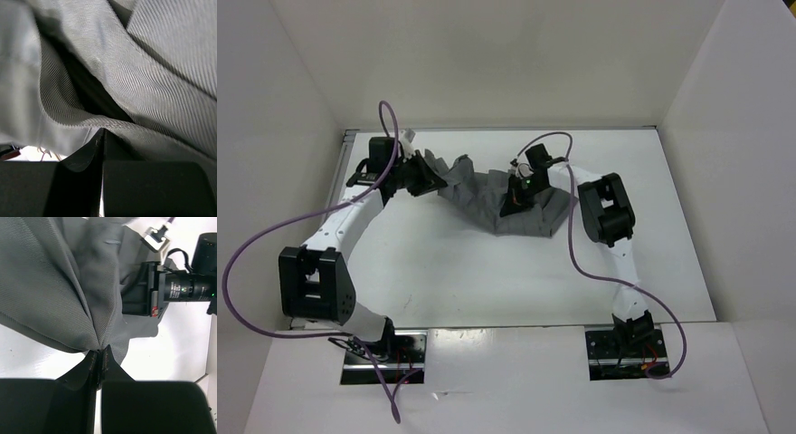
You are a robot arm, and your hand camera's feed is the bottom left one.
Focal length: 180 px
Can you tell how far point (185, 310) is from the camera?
59.1cm from the camera.

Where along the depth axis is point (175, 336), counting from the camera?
I'd estimate 57.2cm.

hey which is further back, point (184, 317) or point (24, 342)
point (184, 317)

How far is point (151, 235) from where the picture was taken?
Maybe 31.8cm.

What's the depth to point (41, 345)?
Somewhere near 29.1cm.

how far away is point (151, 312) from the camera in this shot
I'd say 33.3cm.

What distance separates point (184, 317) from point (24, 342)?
Just about 50.4cm.

